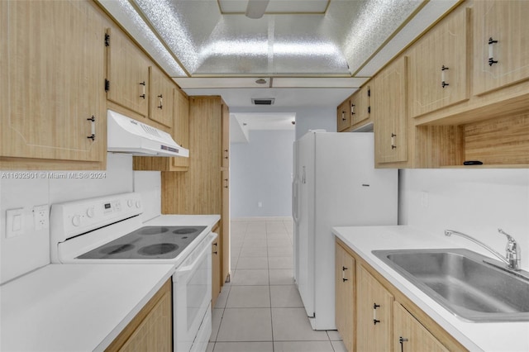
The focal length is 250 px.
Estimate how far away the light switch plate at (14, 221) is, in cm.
109.5
